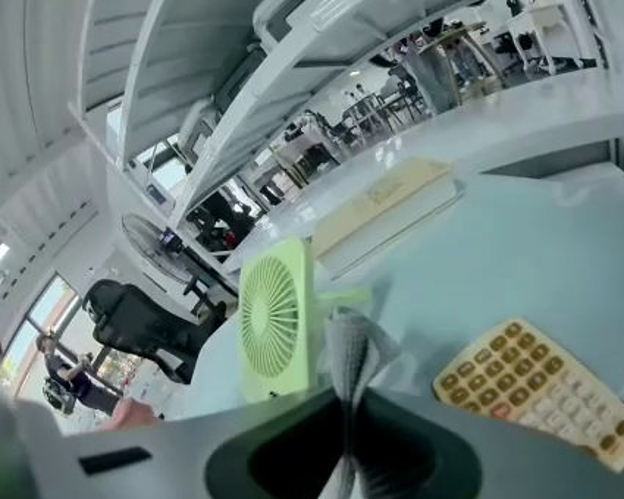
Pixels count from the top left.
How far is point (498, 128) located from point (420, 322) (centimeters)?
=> 52.0 centimetres
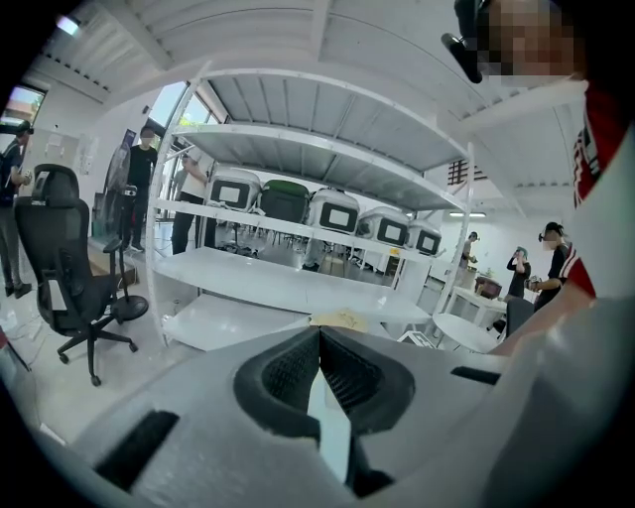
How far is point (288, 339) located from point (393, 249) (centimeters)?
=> 79.1 centimetres
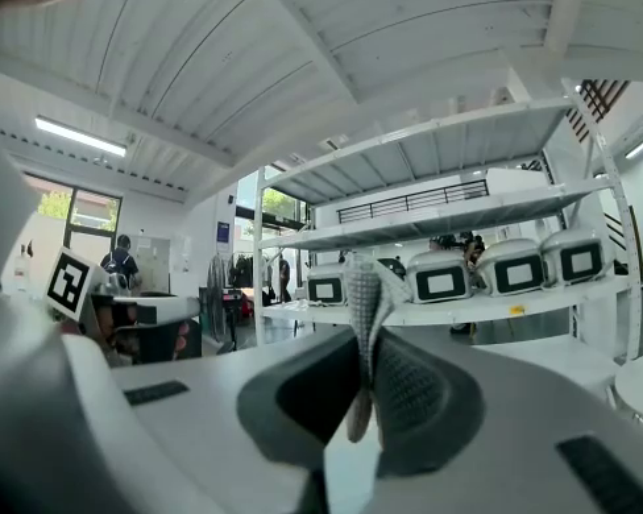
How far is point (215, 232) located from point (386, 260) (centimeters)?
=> 417.5 centimetres
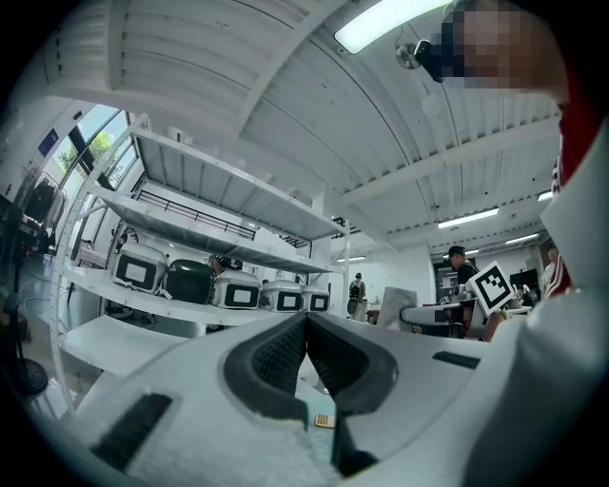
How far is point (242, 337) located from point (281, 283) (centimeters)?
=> 105.5 centimetres
